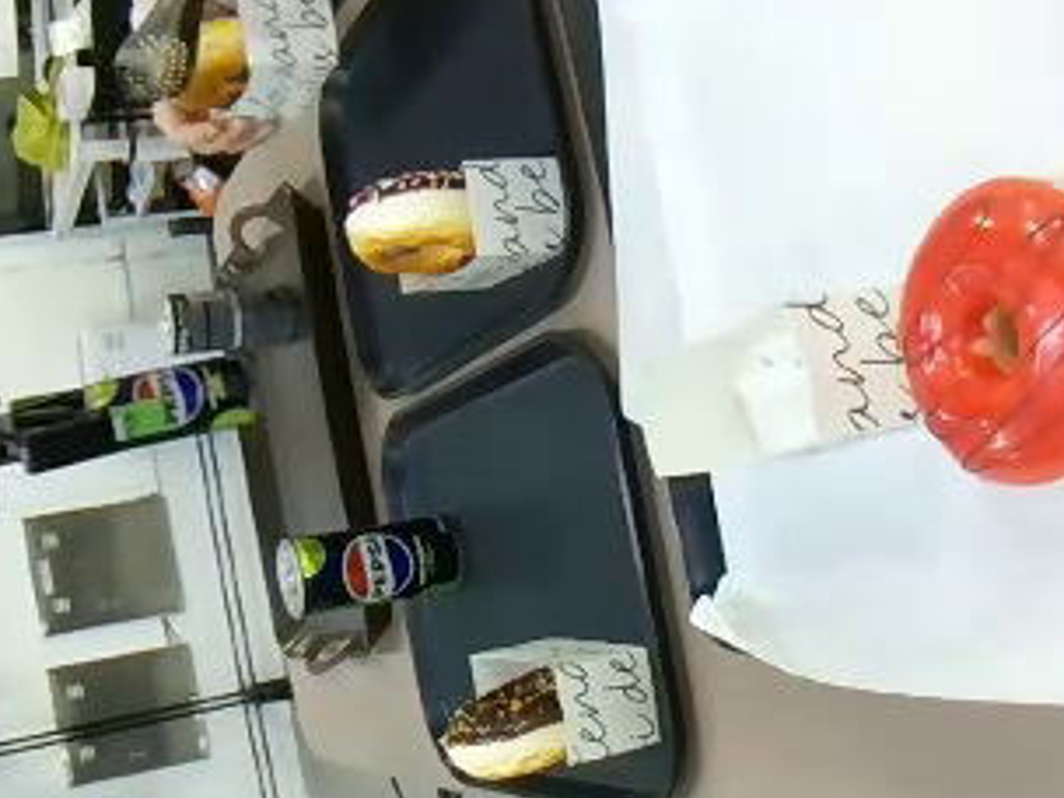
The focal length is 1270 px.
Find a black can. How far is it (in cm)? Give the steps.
Location: (390, 561)
Edge pixels: (277, 580), (461, 554)
Span in the image = sqrt((461 - 277)^2 + (580 - 554)^2) = 186 px
Physical span ≈ 12.4 cm
Depth = focal length * physical span / span in the image = 1270 * 12.4 / 186 = 84.7 cm
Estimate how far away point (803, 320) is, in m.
0.43
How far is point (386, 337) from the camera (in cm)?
89.1
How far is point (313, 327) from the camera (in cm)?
99.5
